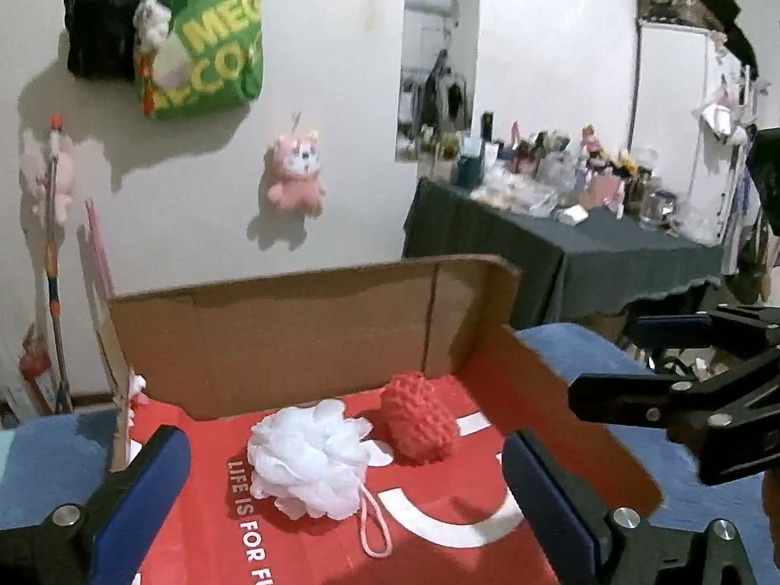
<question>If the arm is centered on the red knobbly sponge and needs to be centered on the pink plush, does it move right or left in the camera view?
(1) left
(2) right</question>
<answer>(1)</answer>
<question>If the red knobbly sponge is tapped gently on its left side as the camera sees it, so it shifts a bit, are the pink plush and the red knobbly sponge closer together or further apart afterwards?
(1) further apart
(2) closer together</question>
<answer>(1)</answer>
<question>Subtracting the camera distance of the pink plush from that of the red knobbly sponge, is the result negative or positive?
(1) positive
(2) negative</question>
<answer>(2)</answer>
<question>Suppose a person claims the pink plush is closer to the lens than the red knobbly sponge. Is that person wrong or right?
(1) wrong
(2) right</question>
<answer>(1)</answer>
